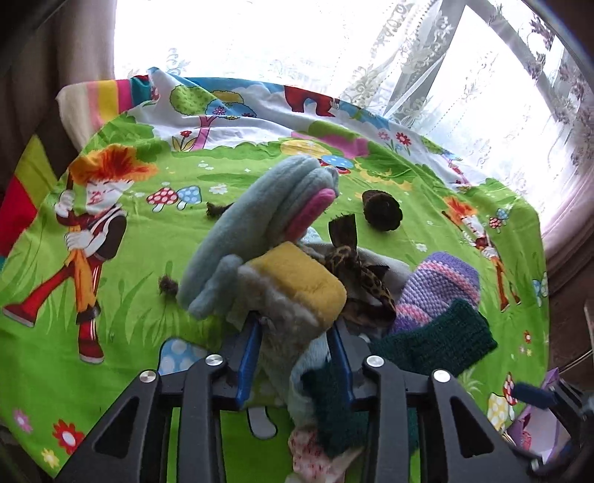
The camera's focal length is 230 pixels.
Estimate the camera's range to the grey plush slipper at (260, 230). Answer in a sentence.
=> It's about 4.5 inches away.
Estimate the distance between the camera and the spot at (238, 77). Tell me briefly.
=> Estimated at 14.3 inches.
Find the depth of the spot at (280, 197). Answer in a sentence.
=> The depth is 4.6 inches.
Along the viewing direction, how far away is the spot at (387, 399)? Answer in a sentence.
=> I'd say 2.2 inches.
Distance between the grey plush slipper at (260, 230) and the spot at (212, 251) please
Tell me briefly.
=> Roughly 1.0 inches.
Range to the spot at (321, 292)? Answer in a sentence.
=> It's 4.0 inches away.
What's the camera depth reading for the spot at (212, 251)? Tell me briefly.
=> Roughly 4.2 inches.
